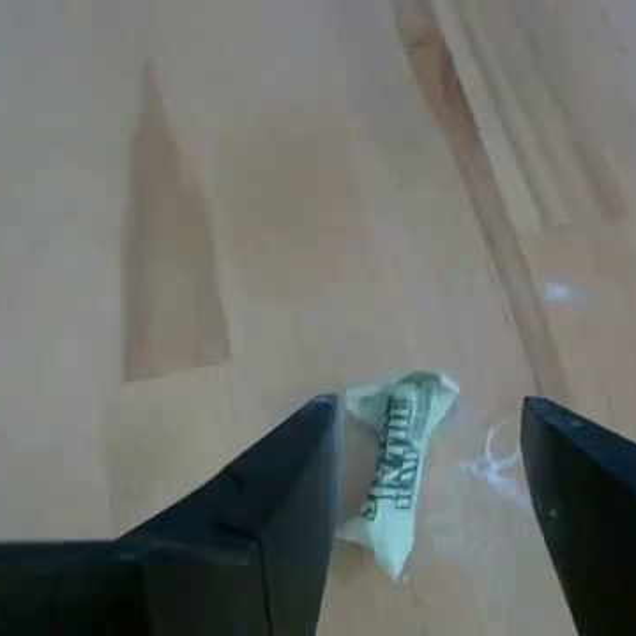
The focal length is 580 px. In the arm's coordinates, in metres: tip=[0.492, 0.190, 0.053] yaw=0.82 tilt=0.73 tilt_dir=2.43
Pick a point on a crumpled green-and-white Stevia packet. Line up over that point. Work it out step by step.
Crumpled green-and-white Stevia packet: pixel (393, 469)
Where the gripper would land: (424, 455)
Gap right in the image ≈ -0.009 m
Gap up in the image ≈ -0.004 m
Image right, in the arm's axes = (cos(yaw), sin(yaw)) = (cos(0.82), sin(0.82)) = (0.682, 0.731)
Image up, in the arm's axes = (-sin(yaw), cos(yaw)) = (-0.731, 0.682)
Move = gap right · image right + gap up · image up = -0.009 · (0.682, 0.731) + (-0.004) · (-0.731, 0.682) = (-0.003, -0.009) m
New position = tip + move = (0.492, 0.190) + (-0.003, -0.009) = (0.489, 0.181) m
Distance to move = √((-0.003)² + (-0.009)²) = 0.009 m
Lined up before the move (within 0.02 m)? 0.009 < 0.02, so yes
